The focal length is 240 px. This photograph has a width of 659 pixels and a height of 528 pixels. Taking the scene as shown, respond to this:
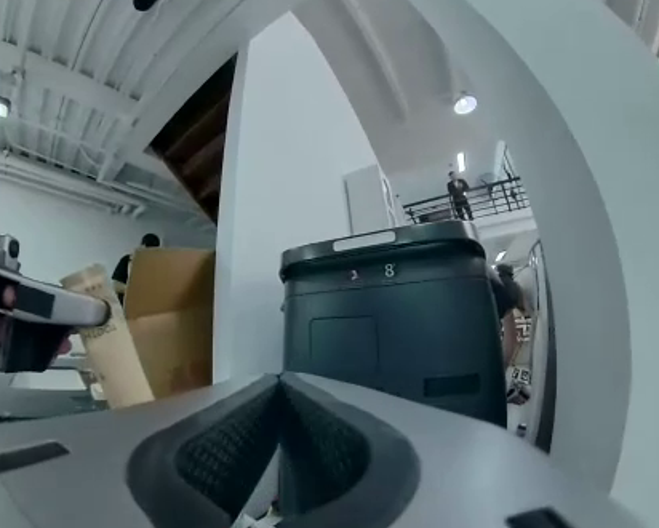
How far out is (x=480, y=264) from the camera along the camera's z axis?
0.511 m

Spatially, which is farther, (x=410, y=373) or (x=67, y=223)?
(x=67, y=223)

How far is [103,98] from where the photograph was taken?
3.725 ft

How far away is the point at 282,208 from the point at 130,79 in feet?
5.734

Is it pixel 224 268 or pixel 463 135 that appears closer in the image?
pixel 224 268

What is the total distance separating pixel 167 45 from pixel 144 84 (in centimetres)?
42.2

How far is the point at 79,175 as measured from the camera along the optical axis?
1913 mm

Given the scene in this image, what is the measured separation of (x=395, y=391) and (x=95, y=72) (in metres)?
2.579

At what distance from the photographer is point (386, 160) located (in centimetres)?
604.8

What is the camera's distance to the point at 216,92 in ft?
4.750

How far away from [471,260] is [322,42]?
5061 mm

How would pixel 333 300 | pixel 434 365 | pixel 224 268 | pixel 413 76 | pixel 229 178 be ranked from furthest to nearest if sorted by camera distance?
pixel 413 76
pixel 229 178
pixel 224 268
pixel 333 300
pixel 434 365

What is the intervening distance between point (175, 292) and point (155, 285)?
3.55 inches

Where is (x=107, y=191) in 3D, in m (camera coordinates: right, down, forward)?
(-2.626, -0.876, 2.083)

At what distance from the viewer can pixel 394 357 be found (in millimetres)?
491

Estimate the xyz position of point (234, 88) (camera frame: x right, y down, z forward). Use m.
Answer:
(-0.437, -0.863, 0.952)

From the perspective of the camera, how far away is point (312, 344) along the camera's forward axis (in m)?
0.560

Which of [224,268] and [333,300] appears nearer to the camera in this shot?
[333,300]

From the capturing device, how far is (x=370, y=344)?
512 mm

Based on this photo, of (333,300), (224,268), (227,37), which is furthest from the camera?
(227,37)

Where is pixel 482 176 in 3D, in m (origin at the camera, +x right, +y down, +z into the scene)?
(3.758, -2.040, 5.337)

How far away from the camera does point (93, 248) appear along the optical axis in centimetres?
215.5

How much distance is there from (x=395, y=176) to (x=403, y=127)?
1321 millimetres
